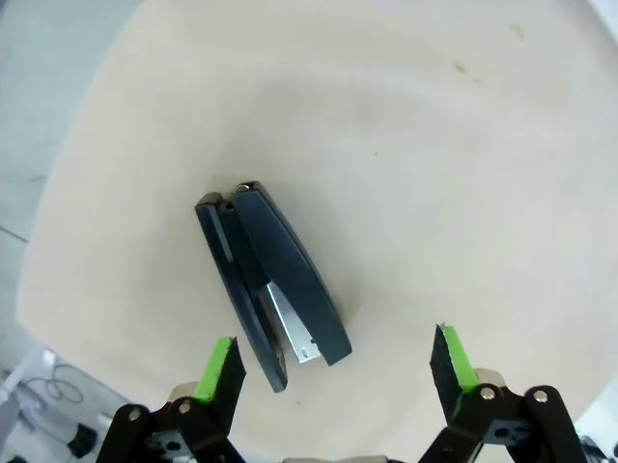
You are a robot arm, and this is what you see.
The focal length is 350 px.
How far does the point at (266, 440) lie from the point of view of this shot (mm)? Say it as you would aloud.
two hundred fifty-one millimetres
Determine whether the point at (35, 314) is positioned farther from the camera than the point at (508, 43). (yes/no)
yes
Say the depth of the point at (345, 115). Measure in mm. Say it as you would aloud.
one hundred eighty-one millimetres
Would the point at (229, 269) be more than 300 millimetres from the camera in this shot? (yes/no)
no
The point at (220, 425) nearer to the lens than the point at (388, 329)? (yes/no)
yes
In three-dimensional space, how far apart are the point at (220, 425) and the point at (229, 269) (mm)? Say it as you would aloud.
eighty-seven millimetres
